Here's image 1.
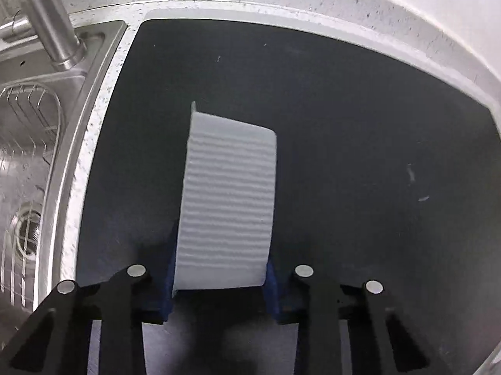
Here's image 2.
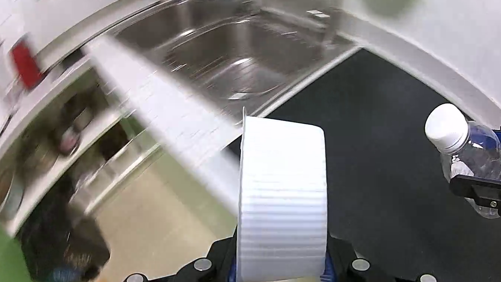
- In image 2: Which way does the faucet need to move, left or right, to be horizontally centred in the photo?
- left
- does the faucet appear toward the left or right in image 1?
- left
